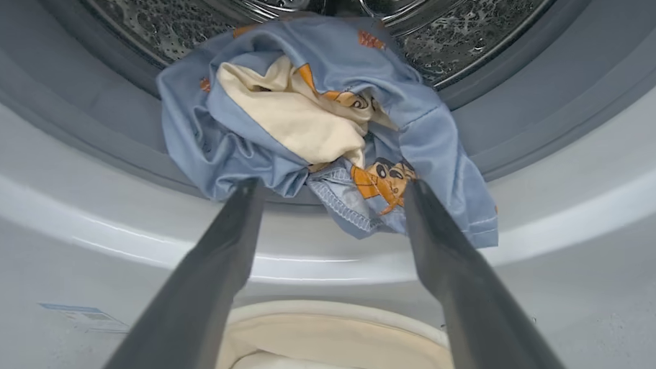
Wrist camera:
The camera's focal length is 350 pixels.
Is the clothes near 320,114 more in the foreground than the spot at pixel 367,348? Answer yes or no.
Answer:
Yes
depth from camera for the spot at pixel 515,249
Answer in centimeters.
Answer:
Approximately 24.9cm
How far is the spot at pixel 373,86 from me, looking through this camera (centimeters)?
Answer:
Approximately 18.5cm
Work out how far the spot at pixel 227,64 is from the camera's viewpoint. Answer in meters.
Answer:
Approximately 0.188m
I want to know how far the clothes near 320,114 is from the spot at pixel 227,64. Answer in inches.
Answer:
Approximately 2.2in
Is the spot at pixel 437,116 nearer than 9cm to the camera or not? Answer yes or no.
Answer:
No
